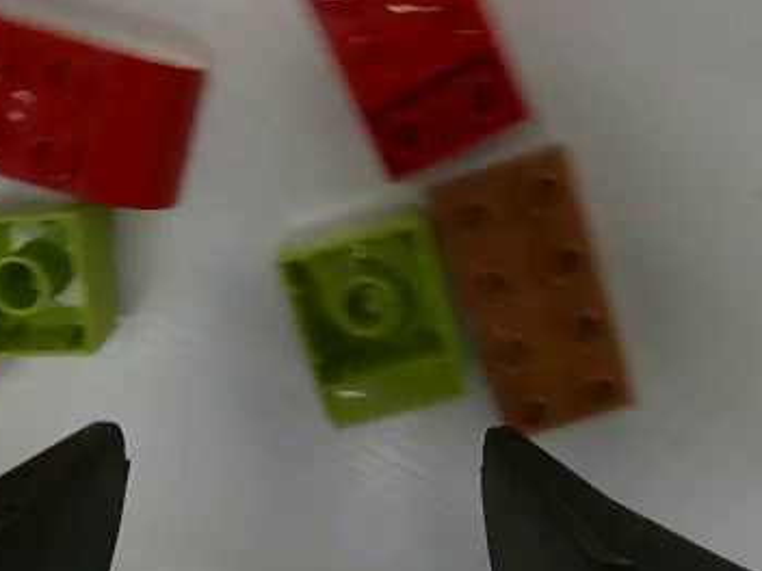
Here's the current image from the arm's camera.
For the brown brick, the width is 3.0 cm.
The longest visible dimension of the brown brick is 6.1 cm.
